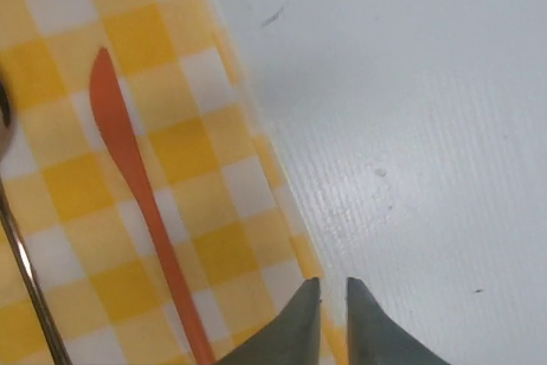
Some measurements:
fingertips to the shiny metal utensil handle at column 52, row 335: 0.14 m
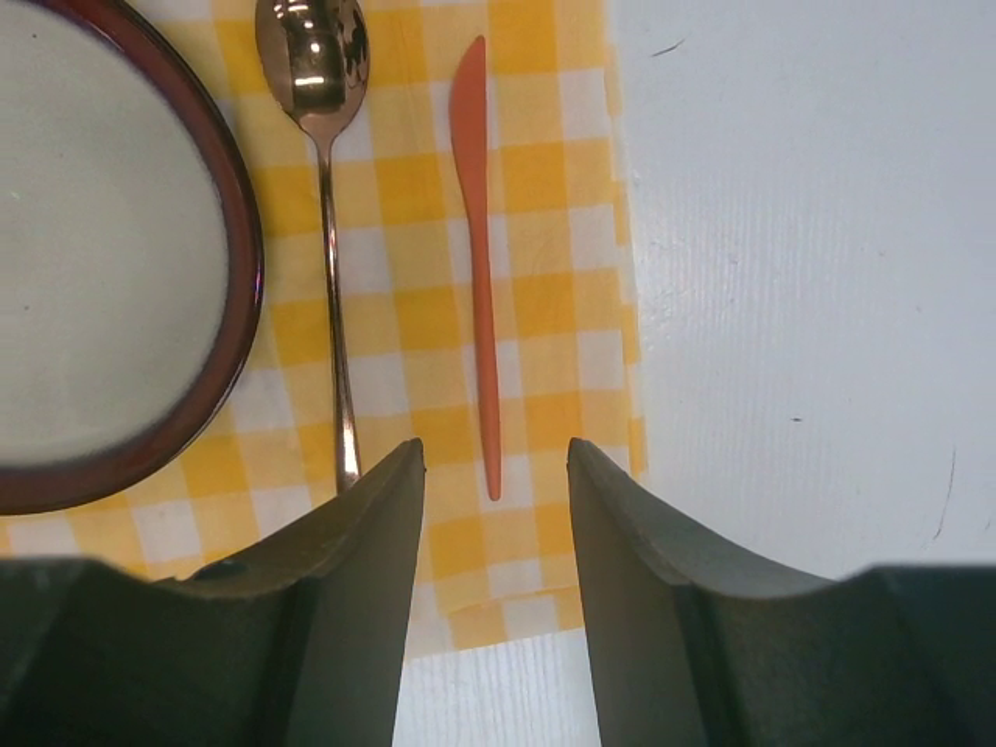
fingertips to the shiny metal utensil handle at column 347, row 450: 0.13 m
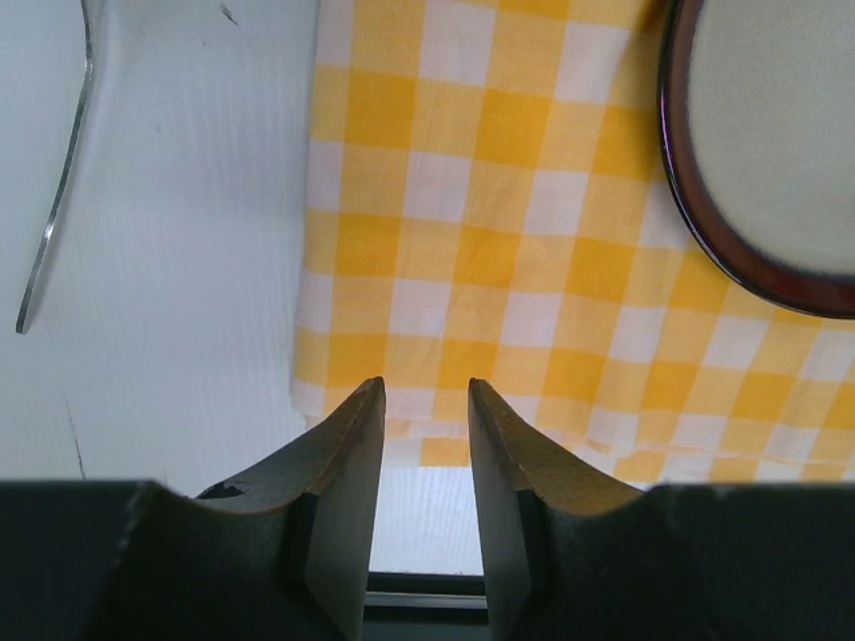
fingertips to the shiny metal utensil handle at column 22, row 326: 0.19 m
